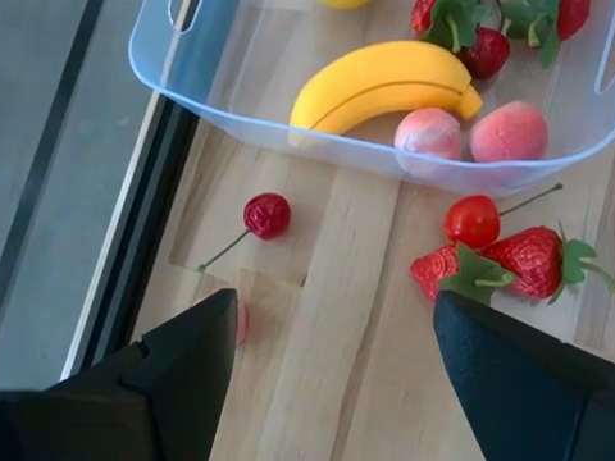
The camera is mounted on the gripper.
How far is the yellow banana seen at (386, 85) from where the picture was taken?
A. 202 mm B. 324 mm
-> A. 202 mm
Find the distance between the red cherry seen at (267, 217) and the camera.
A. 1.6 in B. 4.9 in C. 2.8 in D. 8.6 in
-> D. 8.6 in
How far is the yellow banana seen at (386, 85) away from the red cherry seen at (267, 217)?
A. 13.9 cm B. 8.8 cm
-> B. 8.8 cm
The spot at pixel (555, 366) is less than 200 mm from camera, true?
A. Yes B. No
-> A. Yes
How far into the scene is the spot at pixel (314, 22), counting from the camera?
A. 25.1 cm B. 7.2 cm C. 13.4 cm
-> A. 25.1 cm
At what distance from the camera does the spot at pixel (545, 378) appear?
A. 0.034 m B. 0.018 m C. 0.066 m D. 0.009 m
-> C. 0.066 m
